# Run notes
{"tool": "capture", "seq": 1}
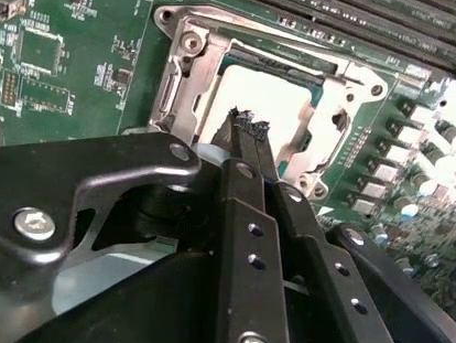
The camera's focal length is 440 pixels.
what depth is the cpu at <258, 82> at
17.6 cm.
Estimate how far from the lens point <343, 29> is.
17.3 cm.
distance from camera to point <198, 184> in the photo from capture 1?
11.5 cm.
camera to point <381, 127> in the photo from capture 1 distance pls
20.0 cm.
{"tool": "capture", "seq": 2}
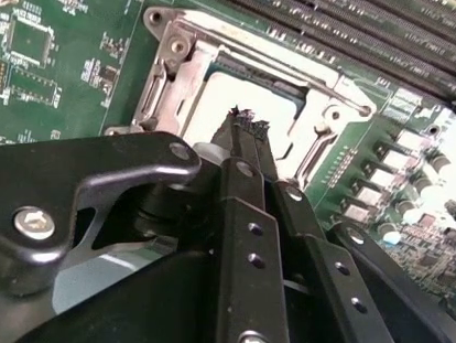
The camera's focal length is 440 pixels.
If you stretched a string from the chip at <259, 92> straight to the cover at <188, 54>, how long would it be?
3.2 cm.
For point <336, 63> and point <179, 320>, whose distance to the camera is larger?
Point <336, 63>.
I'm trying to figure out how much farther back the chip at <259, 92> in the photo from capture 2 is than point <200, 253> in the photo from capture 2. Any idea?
8.6 cm.
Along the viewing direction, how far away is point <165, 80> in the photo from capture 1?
17.8 cm.
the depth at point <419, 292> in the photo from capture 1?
10.9 cm.
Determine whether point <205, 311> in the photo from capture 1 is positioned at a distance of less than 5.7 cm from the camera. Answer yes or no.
No.
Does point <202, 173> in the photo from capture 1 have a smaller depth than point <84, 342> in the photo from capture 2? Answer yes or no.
No.
